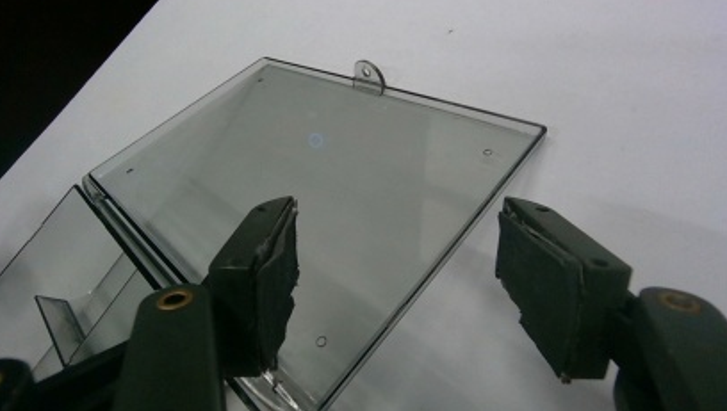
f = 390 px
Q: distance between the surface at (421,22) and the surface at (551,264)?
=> 16.7 cm.
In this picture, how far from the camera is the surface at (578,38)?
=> 15.7 cm.
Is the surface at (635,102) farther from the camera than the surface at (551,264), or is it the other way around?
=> The surface at (635,102).
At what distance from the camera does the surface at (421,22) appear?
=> 20.2 cm.
